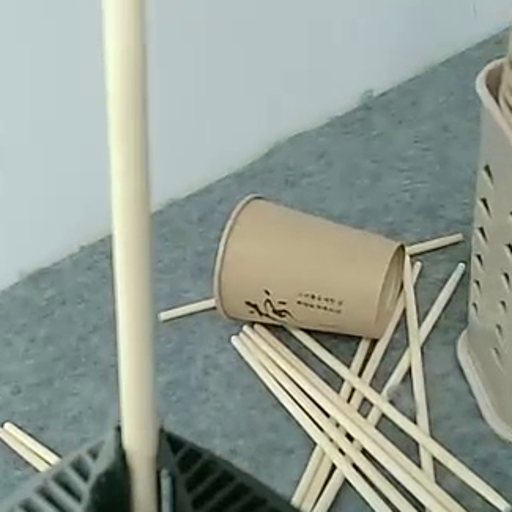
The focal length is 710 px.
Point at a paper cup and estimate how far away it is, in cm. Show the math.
Location: (267, 278)
Endpoints: (218, 249), (395, 305)
Apparent size = √((395 - 218)² + (305 - 249)²) = 186 px
Real size ≈ 10.4 cm
Depth = focal length · real size / apparent size = 710 · 10.4 / 186 = 39.7 cm
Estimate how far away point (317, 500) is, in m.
0.32
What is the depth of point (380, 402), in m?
0.35
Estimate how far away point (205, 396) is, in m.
0.37
